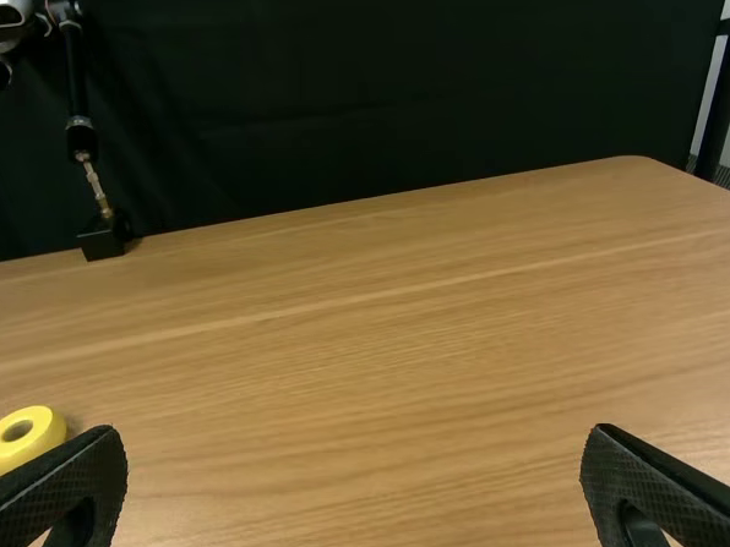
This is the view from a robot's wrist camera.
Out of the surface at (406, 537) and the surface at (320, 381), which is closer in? surface at (406, 537)
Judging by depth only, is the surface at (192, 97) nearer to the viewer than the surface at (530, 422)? no
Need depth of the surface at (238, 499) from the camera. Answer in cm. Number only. 26.1
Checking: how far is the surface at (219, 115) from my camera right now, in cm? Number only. 68.3
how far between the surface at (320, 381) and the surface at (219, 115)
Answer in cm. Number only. 49.4
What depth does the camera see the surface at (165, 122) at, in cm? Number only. 67.9
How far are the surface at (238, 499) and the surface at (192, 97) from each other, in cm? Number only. 58.1
